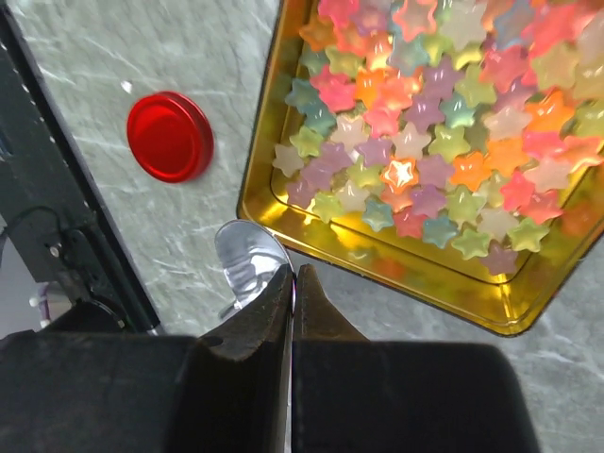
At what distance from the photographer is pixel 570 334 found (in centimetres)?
23.9

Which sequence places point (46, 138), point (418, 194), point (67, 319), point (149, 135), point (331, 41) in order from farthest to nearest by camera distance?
point (67, 319), point (46, 138), point (149, 135), point (418, 194), point (331, 41)

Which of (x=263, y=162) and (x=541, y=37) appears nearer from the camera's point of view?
(x=541, y=37)

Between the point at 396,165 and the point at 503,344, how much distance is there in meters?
0.15

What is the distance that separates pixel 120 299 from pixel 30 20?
235 mm

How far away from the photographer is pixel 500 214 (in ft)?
0.69

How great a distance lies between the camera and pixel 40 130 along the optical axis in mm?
304

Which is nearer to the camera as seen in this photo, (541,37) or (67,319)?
(541,37)

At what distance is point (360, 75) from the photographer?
0.20 meters

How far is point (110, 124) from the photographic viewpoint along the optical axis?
0.28m

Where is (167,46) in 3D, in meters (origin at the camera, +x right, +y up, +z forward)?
(-0.093, 0.117, 0.242)

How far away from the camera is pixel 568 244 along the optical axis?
0.19 m

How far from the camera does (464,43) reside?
0.18 meters

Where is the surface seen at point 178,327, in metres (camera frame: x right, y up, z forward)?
(-0.126, -0.098, 0.355)

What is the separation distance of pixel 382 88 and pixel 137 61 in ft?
0.56

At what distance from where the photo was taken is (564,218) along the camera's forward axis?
7.78 inches

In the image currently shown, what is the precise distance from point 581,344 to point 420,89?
0.20 meters

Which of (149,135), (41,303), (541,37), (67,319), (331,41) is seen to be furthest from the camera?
(41,303)

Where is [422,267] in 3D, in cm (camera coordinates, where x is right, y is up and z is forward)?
(7.0, -2.7, 23.0)

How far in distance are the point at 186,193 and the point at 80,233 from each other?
0.399ft

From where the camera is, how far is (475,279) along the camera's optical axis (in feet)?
0.76

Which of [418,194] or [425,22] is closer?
[425,22]

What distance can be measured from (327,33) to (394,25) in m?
0.04
